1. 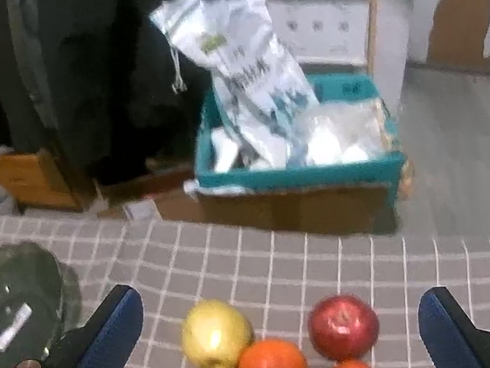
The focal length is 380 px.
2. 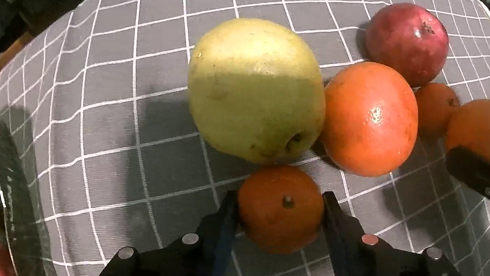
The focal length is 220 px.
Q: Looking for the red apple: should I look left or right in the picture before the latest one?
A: Right.
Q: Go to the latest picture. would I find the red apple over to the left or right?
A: Right.
